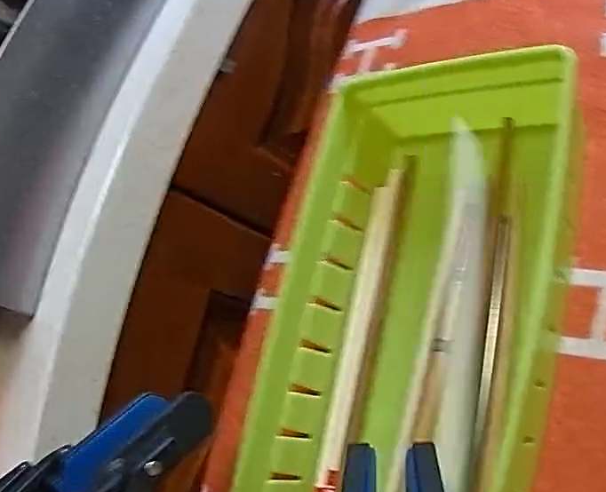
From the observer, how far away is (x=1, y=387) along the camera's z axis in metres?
0.34

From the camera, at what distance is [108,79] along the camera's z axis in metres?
0.35

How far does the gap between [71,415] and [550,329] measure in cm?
25.5

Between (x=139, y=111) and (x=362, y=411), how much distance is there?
21.2 centimetres

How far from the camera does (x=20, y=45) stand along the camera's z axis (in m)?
0.30

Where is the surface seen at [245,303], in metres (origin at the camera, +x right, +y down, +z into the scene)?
(-0.043, 0.042, 0.401)

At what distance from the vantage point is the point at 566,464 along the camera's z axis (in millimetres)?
172

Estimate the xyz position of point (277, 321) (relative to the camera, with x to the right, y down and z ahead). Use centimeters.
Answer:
(-1.1, 3.3, 23.4)

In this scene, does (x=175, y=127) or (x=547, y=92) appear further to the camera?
(x=175, y=127)

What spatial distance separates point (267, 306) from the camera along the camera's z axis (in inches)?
12.27

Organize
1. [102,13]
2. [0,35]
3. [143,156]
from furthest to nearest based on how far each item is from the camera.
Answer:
[0,35] → [102,13] → [143,156]

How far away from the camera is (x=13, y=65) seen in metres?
0.30

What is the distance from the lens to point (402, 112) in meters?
0.27

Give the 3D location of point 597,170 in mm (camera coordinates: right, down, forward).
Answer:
(123, -35, 206)

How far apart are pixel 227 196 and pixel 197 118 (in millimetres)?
61

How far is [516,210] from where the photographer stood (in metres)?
0.22

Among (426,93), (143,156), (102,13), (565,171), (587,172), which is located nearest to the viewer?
(565,171)

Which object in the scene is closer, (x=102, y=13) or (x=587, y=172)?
(x=587, y=172)

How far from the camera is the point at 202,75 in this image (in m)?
0.34

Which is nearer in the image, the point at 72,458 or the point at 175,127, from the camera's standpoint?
the point at 72,458

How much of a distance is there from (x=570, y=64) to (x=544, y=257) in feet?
0.27

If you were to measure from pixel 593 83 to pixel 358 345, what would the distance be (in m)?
0.17

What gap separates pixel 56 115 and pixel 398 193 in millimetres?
226
